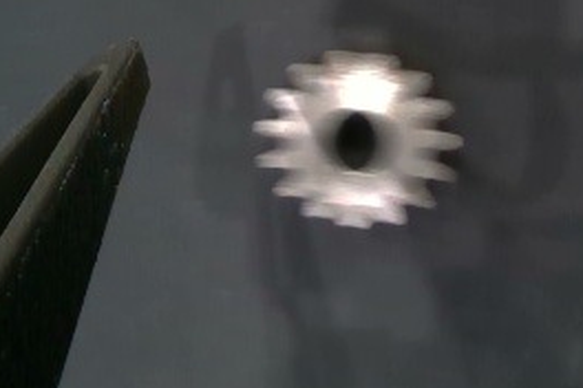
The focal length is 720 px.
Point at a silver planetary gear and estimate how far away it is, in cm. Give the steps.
Position in the image: (354, 131)
Opposite edges: (349, 226), (364, 57)
Apparent span = √((364 - 349)² + (226 - 57)²) = 170 px
Actual span ≈ 4.0 cm
Distance from the camera = focal length · actual span / apparent span = 720 · 4.0 / 170 = 16.9 cm
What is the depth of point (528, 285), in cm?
19.5
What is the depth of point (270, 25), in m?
0.184
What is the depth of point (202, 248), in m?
0.199
